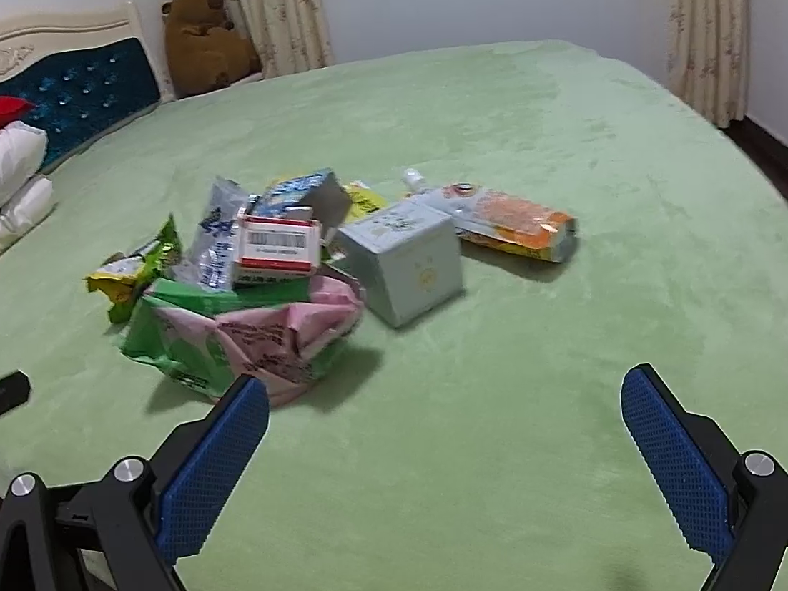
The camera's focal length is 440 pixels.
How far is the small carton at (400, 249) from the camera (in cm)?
31.0
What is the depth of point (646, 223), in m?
0.364
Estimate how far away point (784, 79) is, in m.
1.505
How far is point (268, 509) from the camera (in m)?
0.189
